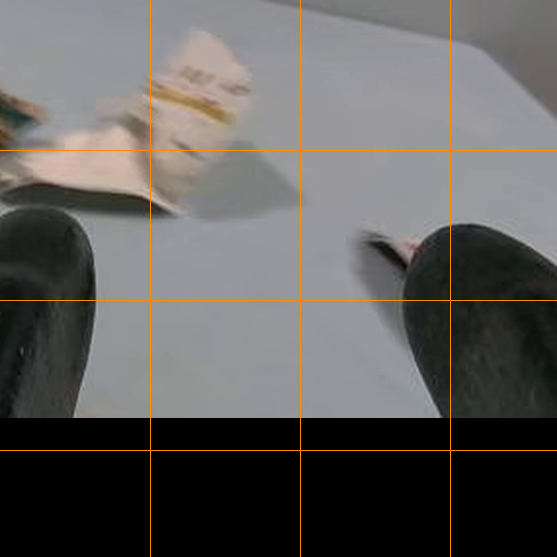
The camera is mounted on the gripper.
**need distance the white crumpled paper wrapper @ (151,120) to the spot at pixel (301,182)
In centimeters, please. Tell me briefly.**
About 10.6 cm apart.

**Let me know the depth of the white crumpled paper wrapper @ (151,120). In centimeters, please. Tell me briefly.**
Estimated at 39.9 cm.

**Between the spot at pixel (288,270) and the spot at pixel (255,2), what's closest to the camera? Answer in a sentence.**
It looks like the spot at pixel (288,270) is nearer.

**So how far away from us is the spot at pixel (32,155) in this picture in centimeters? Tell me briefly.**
About 38.4 cm.

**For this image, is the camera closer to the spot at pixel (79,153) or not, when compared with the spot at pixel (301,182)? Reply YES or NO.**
YES

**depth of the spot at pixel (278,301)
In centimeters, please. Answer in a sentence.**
The camera is 35.0 cm from the spot at pixel (278,301).

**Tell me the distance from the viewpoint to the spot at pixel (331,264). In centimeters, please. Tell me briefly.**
Estimated at 39.2 cm.

